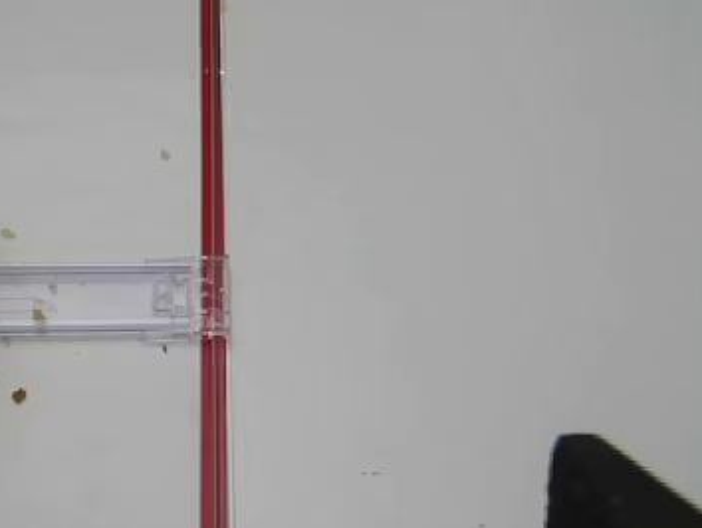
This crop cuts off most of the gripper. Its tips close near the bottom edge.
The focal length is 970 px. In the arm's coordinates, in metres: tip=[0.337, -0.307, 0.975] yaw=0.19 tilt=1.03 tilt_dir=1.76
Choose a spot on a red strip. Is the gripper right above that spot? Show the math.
Red strip: at (215, 360)
Where the gripper would land: below the picture
Error right in the picture ≈ -0.012 m
Error up in the picture ≈ 0.145 m
Picture right, in the arm's axes = (cos(yaw), sin(yaw)) = (cos(0.19), sin(0.19)) = (0.982, 0.189)
Picture up, in the arm's axes = (-sin(yaw), cos(yaw)) = (-0.189, 0.982)
Move = error right * picture right + error up * picture up = -0.012 * (0.982, 0.189) + 0.145 * (-0.189, 0.982) = (-0.039, 0.140) m
Goal = tip + move = (0.337, -0.307) + (-0.039, 0.140) = (0.298, -0.167) m
Length of the move = sqrt((-0.039)^2 + 0.140^2) = 0.145 m
Lined up (within 0.02 m)? 0.145 >= 0.02, so no
